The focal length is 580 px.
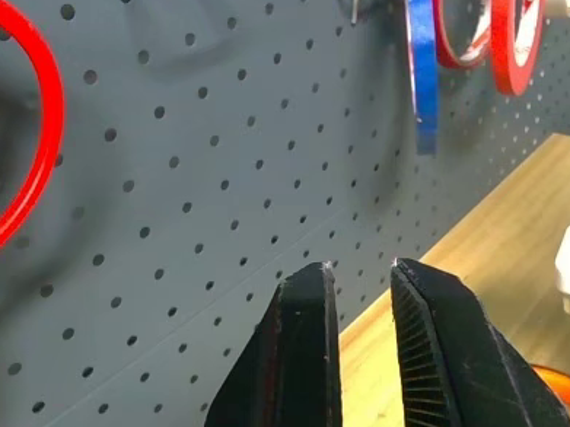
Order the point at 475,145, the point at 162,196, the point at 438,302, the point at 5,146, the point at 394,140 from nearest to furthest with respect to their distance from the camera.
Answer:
the point at 438,302 → the point at 5,146 → the point at 162,196 → the point at 394,140 → the point at 475,145

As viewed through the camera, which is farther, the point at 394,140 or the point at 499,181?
the point at 499,181

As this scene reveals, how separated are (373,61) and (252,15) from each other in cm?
10.1

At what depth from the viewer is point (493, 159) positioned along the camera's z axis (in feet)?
1.715

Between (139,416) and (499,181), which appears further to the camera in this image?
(499,181)

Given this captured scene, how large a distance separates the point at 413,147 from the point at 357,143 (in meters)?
0.068

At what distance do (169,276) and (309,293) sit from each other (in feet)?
0.679

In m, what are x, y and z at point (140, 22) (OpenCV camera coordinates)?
(-0.057, -0.075, 0.230)

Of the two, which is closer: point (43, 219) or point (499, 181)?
point (43, 219)

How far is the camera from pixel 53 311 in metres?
0.240

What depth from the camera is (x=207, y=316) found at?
308mm

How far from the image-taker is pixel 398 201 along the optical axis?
0.413 metres

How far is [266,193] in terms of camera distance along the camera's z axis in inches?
12.27

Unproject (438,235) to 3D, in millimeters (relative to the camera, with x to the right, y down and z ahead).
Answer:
(127, 19, 476)

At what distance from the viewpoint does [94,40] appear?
0.218 meters

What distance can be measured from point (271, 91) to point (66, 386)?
170 mm

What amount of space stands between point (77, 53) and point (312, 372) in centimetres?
18.4

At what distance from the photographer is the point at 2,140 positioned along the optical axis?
203mm

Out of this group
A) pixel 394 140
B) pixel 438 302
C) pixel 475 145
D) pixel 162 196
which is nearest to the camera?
pixel 438 302

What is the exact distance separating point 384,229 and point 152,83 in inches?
8.64

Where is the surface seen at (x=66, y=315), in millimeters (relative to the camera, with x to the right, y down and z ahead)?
(-93, 44, 245)

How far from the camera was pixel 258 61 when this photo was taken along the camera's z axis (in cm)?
28.0

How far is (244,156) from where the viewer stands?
0.958 ft
